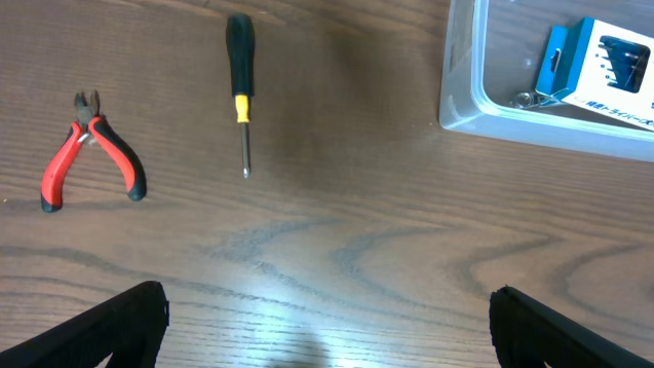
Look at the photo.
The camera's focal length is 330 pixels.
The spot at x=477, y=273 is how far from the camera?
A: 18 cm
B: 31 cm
B
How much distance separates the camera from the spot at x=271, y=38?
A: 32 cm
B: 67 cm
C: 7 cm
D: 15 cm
A
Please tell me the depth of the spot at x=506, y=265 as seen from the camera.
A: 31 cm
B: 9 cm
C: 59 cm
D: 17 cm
A
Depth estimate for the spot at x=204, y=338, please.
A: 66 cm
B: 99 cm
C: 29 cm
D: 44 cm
C
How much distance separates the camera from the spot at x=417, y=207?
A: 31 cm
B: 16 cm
A
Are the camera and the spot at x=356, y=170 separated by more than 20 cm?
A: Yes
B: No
A
